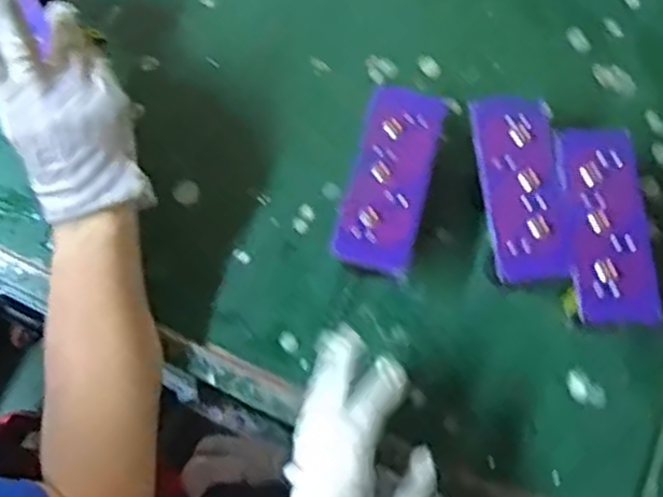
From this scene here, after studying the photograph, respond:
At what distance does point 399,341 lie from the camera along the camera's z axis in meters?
0.575

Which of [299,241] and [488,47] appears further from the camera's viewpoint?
[488,47]

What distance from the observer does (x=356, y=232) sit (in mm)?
546

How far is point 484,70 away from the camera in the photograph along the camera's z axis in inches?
25.76

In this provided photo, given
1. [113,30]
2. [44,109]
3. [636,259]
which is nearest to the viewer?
[44,109]

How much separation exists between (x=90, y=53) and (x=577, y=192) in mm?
346

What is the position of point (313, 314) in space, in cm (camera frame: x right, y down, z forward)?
(-1.4, 4.8, 58.6)

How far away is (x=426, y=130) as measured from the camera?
56.3 centimetres

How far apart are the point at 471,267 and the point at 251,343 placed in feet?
0.573

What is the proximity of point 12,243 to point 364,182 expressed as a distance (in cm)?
28.3

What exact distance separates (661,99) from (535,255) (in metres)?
0.209

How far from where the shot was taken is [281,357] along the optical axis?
0.584 metres

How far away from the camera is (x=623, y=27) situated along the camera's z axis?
0.655 m

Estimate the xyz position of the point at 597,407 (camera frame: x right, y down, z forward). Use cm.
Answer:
(18.9, 11.1, 56.3)

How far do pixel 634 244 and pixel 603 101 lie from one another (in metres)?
0.164

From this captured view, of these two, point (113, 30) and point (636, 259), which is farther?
point (113, 30)

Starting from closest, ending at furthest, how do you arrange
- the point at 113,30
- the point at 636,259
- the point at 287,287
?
the point at 636,259, the point at 287,287, the point at 113,30

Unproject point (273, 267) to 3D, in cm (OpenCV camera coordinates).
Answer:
(-4.4, 1.3, 59.3)

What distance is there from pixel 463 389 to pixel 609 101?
0.274 m

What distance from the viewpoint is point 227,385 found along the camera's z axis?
1.838 feet

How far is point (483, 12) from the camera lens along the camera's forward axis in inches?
26.18

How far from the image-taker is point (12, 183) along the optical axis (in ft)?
2.049

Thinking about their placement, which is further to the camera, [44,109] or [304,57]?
[304,57]
